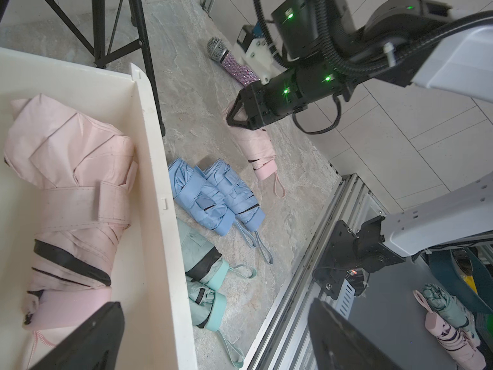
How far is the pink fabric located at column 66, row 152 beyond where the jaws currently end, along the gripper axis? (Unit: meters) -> Approximately 0.095 m.
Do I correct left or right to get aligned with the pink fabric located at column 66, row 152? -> Left, that's it.
